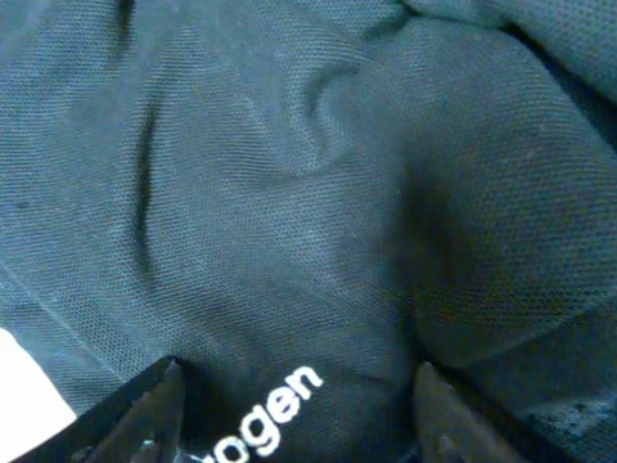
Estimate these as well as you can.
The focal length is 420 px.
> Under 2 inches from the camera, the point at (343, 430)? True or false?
False
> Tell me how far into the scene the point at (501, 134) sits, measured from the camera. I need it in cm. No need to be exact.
8 centimeters
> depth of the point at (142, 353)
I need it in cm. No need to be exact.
9 centimeters
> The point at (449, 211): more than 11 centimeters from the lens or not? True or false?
False
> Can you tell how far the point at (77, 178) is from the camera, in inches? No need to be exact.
4 inches
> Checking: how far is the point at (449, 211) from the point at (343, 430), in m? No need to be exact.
0.05 meters
